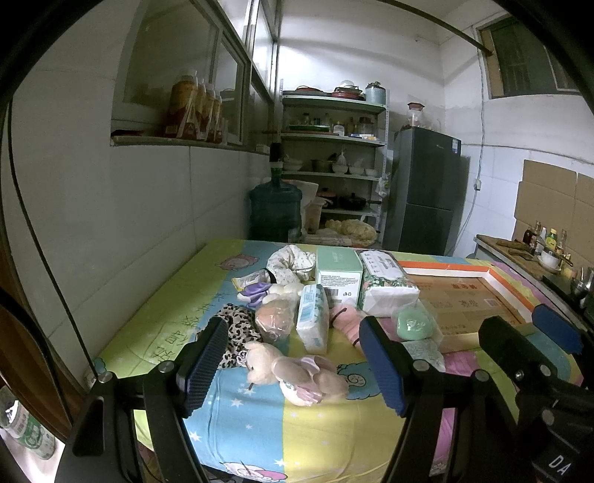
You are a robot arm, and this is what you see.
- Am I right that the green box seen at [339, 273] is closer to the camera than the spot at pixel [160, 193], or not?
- Yes
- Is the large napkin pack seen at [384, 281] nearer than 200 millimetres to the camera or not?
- No
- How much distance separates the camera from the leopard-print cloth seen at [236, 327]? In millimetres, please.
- 247 millimetres
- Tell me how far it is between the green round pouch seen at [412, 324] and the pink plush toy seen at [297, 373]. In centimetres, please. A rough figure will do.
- 15 centimetres
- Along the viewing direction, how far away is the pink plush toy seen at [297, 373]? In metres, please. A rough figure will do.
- 0.18 metres
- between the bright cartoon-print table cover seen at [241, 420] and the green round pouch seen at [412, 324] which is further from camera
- The green round pouch
